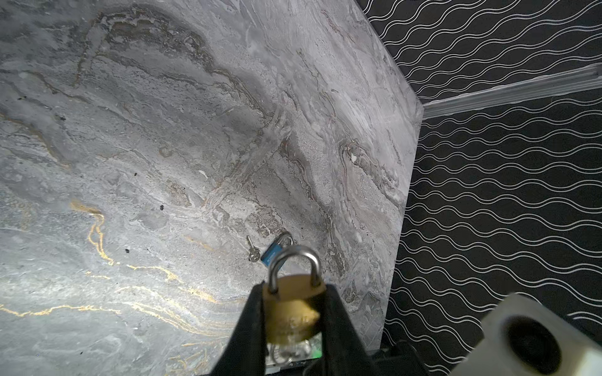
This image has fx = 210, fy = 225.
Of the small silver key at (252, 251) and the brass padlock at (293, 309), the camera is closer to the brass padlock.
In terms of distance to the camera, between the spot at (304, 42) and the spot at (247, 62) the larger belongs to the spot at (304, 42).
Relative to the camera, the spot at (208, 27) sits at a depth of 29 cm.
